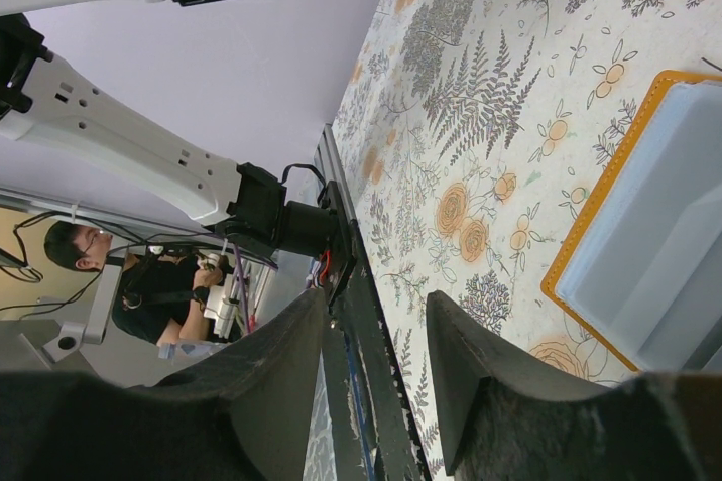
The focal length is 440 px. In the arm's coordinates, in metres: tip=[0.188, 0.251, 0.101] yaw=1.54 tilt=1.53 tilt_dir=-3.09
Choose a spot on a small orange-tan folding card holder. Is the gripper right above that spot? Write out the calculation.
Small orange-tan folding card holder: pixel (671, 220)
Where the gripper would land: (582, 342)
Error right in the picture ≈ 0.058 m
Error up in the picture ≈ 0.022 m
Picture right, in the arm's axes = (cos(yaw), sin(yaw)) = (cos(1.54), sin(1.54)) = (0.031, 1.000)
Picture up, in the arm's axes = (-sin(yaw), cos(yaw)) = (-1.000, 0.031)
Move = error right · picture right + error up · picture up = 0.058 · (0.031, 1.000) + 0.022 · (-1.000, 0.031) = (-0.020, 0.059) m
New position = tip + move = (0.188, 0.251) + (-0.020, 0.059) = (0.168, 0.310) m
Distance to move = √((-0.020)² + 0.059²) = 0.062 m
Lined up (within 0.02 m)? 0.062 ≥ 0.02, so no
